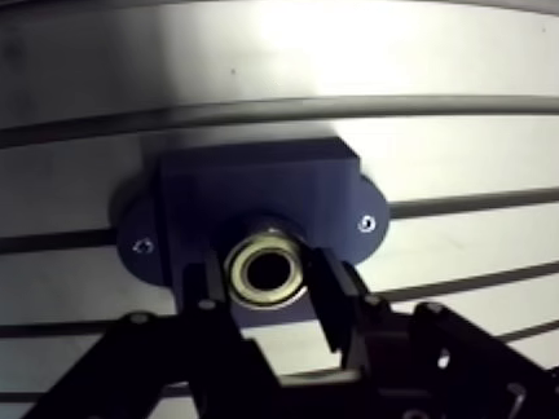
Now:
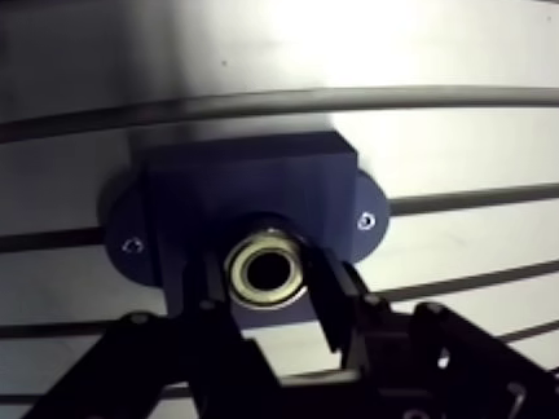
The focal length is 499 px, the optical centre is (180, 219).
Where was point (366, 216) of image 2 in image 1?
[367, 219]
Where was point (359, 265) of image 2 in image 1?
[359, 266]
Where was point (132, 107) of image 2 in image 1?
[144, 113]
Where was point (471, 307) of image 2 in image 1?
[470, 307]
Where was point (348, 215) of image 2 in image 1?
[349, 217]
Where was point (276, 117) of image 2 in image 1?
[282, 123]
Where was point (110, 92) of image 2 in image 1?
[123, 98]
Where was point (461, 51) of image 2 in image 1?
[459, 61]
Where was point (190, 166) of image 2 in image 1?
[201, 170]
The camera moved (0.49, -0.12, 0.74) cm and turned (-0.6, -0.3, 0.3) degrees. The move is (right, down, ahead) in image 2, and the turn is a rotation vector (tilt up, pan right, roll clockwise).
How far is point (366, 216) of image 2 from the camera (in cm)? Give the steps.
In image 1: (367, 219)
Lens distortion: too large to triangulate
Estimated depth ≈ 19.8 cm
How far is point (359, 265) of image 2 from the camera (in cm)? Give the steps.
In image 1: (359, 266)
Lens distortion: too large to triangulate
Estimated depth ≈ 21.9 cm
